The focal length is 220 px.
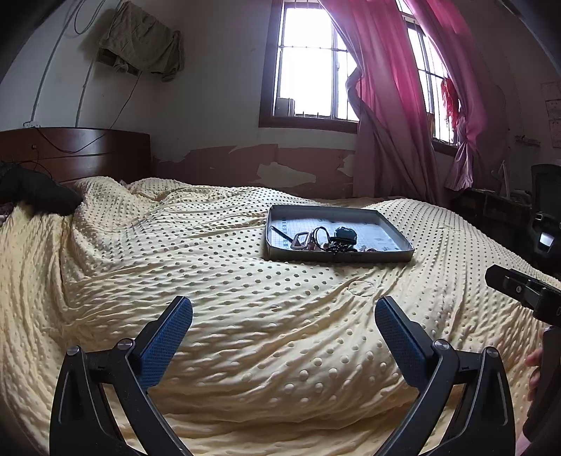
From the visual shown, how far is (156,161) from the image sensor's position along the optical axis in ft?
4.59

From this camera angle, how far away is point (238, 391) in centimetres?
17.2

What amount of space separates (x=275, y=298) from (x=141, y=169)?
1.50 m

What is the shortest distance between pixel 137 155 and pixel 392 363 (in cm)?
167.1

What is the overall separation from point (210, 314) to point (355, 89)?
1.53 m

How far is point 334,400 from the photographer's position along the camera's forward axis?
170 millimetres

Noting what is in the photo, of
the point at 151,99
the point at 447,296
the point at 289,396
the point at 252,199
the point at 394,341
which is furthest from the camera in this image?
the point at 151,99

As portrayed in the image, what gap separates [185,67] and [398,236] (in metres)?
1.81

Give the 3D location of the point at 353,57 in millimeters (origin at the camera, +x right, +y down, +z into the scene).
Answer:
(502, -1247, 1049)

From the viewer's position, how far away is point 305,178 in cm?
134.6

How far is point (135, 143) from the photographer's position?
114.4cm

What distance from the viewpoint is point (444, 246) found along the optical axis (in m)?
0.47

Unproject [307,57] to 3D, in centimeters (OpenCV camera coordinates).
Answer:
(19.0, -132.6, 117.5)

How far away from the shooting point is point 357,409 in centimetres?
16.6

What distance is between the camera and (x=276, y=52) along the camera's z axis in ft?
3.60

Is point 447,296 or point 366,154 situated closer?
point 447,296

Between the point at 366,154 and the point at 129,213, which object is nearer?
the point at 129,213
